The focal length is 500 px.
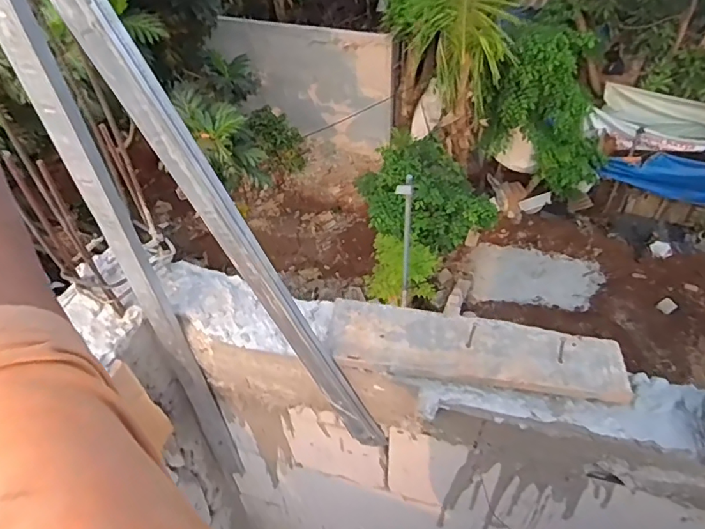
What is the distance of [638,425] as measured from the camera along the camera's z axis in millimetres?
503

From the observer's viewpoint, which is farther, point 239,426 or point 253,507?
point 253,507

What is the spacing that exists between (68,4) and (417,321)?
0.426m

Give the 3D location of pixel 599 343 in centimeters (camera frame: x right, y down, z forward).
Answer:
(26.8, 8.5, 54.0)

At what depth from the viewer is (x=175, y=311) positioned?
0.604 metres

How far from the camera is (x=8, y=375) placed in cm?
16.1

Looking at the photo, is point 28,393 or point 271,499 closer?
point 28,393

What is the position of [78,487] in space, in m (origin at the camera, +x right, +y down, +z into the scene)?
(-0.085, 0.069, 0.155)

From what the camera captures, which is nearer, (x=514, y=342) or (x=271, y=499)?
(x=514, y=342)

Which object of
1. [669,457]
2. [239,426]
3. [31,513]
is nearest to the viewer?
[31,513]

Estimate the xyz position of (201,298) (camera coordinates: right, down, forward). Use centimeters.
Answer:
(-18.8, 4.3, 62.2)

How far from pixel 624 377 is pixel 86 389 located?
0.505 m

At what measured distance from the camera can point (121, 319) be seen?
0.603 metres

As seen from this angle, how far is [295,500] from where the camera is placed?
937 mm

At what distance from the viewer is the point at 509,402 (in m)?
0.526

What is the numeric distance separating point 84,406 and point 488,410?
43.6 cm

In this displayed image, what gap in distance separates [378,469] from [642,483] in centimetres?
34.5

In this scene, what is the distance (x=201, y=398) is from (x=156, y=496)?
0.576 meters

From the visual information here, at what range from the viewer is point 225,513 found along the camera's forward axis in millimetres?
993

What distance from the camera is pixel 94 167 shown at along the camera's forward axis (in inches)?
16.99

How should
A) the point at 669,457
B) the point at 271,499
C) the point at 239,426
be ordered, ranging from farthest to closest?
the point at 271,499 > the point at 239,426 > the point at 669,457

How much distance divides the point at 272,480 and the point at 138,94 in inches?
29.43

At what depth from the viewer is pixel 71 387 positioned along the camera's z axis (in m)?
0.172
